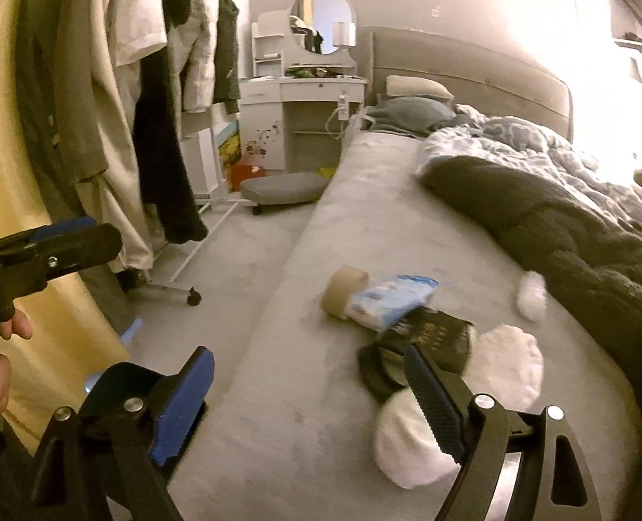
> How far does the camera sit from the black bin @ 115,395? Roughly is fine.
33 centimeters.
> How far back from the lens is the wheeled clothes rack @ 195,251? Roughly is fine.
101 centimeters.
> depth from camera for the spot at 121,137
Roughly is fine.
41 centimeters.
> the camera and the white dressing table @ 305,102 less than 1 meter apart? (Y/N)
N.
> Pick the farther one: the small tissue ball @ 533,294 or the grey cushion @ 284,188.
The grey cushion.
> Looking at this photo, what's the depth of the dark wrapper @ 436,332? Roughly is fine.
20 centimeters.
